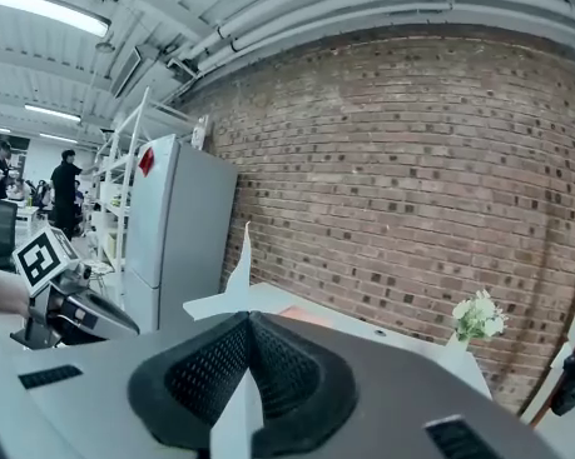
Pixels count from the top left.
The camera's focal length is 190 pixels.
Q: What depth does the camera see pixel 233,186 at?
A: roughly 128.5 centimetres
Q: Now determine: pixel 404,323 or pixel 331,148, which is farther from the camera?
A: pixel 331,148
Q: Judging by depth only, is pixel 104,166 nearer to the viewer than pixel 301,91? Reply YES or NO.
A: NO
